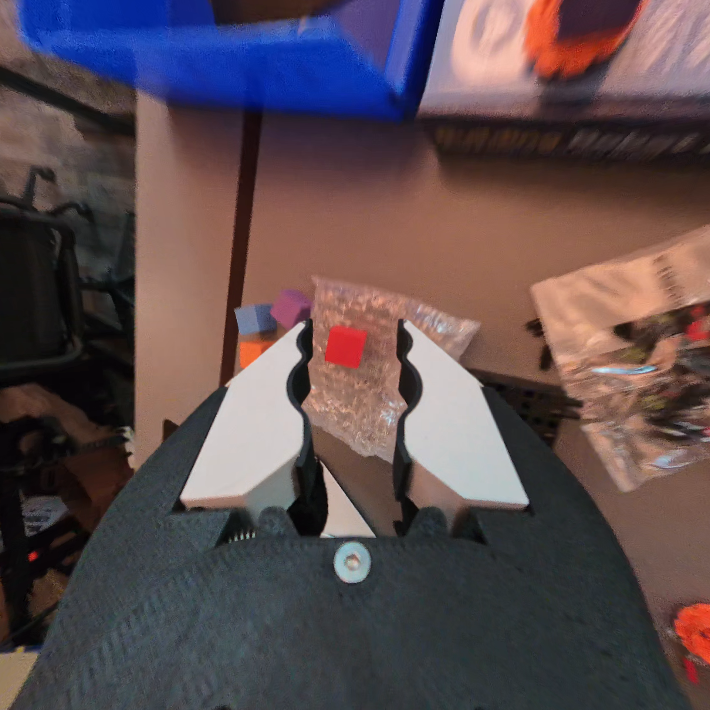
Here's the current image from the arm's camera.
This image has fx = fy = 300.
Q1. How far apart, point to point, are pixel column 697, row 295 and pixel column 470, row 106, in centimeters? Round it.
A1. The distance is about 15 centimeters.

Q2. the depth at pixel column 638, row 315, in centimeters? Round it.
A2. Around 17 centimeters.

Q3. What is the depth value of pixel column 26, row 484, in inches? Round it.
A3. Roughly 69 inches from the viewpoint.

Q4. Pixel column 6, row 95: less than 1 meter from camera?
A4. no

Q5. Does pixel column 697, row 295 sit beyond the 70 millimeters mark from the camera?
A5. yes

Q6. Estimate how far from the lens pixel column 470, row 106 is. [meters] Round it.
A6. Maybe 0.15 meters.

